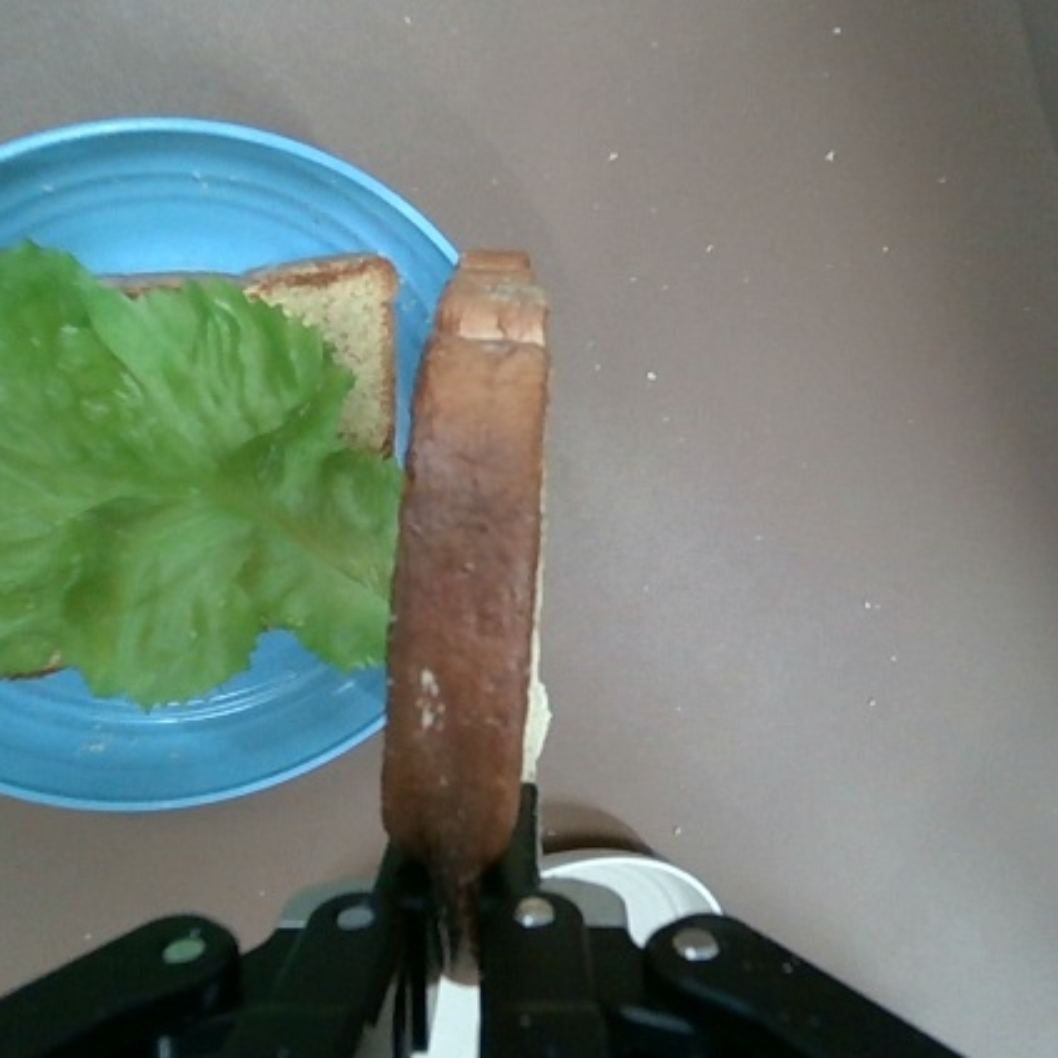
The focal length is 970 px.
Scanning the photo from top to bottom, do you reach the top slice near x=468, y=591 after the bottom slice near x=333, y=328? Yes.
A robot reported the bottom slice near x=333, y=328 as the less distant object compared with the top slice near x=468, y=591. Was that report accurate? No.
